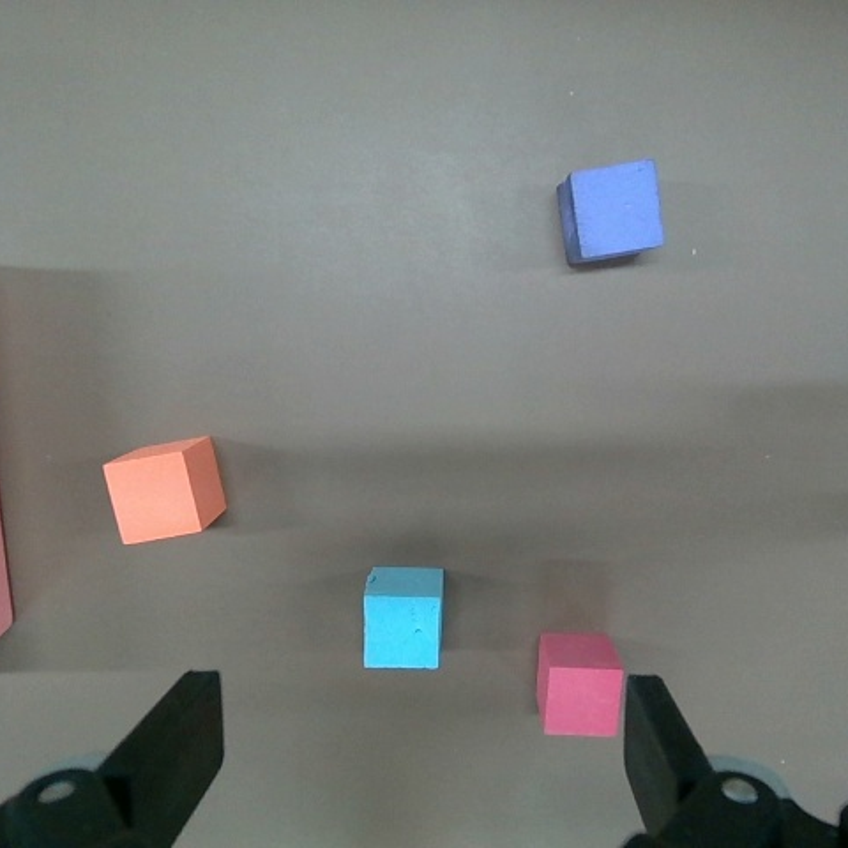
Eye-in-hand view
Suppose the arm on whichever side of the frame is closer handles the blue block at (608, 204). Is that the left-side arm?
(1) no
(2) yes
1
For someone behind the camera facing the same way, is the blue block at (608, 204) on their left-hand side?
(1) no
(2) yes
1
